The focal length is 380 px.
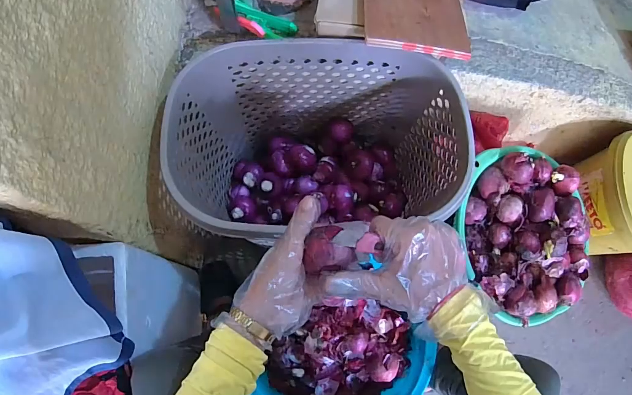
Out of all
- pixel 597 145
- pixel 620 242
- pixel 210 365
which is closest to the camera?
pixel 210 365

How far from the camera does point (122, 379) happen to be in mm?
408

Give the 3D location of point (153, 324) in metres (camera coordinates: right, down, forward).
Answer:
(-0.264, 0.201, 0.549)

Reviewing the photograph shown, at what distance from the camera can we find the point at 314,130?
0.835 meters

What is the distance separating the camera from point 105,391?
15.83 inches

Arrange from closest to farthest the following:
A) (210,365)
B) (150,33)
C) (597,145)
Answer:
(210,365) → (150,33) → (597,145)

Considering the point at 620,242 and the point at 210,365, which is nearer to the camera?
the point at 210,365

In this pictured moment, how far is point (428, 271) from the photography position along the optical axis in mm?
354

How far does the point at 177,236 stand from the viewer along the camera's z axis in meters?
0.717

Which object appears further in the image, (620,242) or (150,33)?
(620,242)

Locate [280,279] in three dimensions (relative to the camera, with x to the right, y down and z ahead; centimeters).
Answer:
(-3.4, 7.8, 35.6)

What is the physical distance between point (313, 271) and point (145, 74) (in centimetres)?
40.1

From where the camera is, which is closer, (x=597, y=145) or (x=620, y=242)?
(x=620, y=242)

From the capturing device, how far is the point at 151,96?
1.816 ft

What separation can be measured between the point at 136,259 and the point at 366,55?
486mm

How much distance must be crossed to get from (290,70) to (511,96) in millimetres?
434

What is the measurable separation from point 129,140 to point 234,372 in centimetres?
35.8

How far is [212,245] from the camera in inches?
35.86

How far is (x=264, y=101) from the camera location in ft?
2.410

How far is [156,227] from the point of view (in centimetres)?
62.3

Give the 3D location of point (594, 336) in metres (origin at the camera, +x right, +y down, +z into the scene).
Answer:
(0.801, 0.370, 0.815)

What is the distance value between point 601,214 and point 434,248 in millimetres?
620

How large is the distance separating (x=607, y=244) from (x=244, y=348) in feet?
2.843
